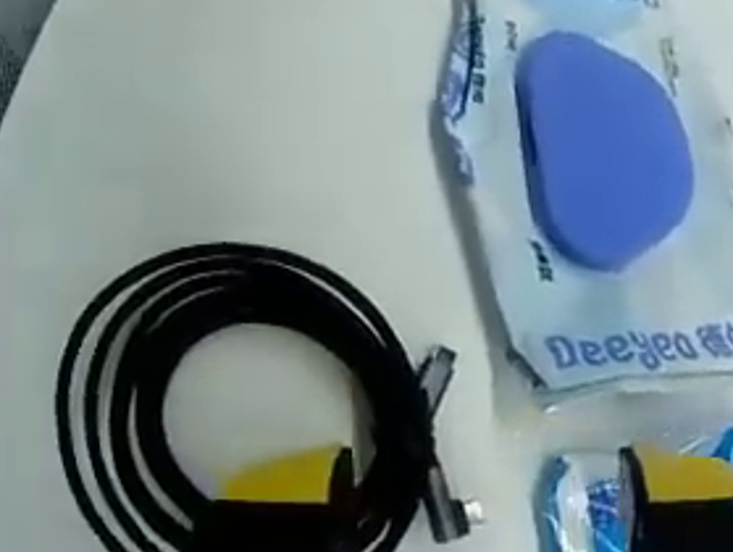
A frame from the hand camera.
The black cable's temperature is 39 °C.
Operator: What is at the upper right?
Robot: It is a soft, pale pack of what looks like wipes.
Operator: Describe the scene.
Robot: A pale tabletop is seen from a wrist or gripper camera, with two black and yellow gripper fingers at the bottom edge. A coiled black cable lies on the left, and a light-coloured pack with a blue lid is on the right. Part of a shiny blue and clear plastic item shows at the lower right.
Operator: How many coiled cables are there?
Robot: Just one.
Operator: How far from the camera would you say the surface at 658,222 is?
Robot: 7.7 inches.
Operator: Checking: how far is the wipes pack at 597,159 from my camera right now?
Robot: 8.0 inches.
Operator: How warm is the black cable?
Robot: 39 °C.
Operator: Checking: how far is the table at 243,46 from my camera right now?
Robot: 9.0 inches.
